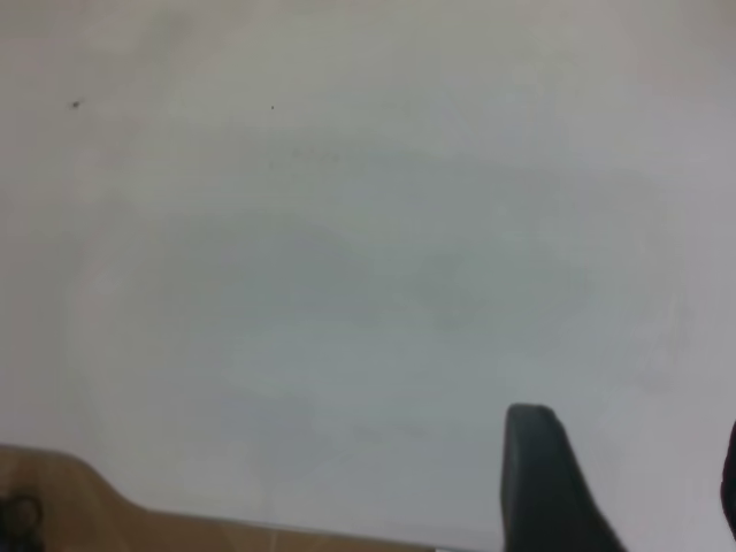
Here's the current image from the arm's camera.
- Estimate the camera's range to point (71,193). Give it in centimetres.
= 48.3
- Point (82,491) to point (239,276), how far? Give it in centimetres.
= 15.8
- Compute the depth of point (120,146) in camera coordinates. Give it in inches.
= 19.6
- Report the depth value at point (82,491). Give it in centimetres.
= 41.0
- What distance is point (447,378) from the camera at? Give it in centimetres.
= 42.9
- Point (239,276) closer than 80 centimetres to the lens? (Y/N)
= Y
